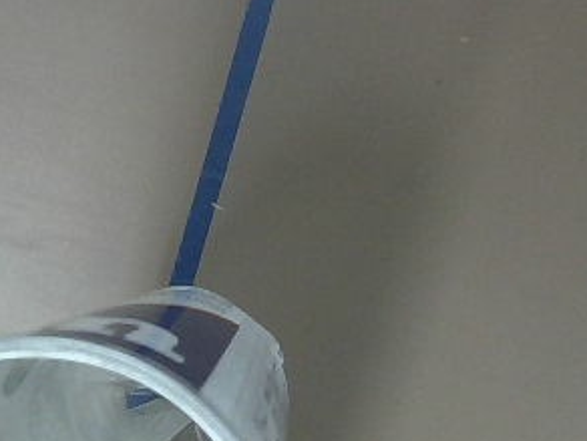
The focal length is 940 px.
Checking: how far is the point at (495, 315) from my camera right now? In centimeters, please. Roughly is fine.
around 41 cm
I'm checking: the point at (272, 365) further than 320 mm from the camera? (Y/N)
N
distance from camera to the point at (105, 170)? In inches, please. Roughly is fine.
around 15 in
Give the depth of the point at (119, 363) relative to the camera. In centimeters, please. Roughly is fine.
around 15 cm
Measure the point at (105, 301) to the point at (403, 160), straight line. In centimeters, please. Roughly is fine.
around 14 cm
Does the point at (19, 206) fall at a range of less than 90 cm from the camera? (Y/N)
Y
